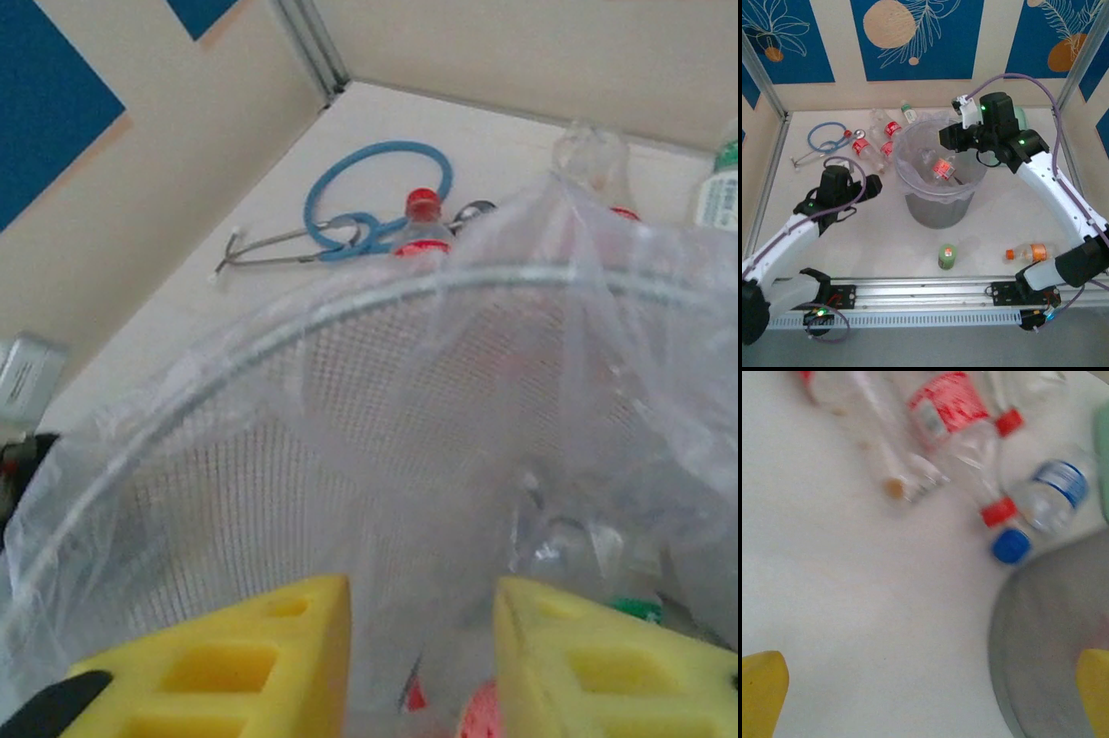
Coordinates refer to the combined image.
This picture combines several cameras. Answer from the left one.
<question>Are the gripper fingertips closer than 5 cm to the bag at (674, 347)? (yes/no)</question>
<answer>No</answer>
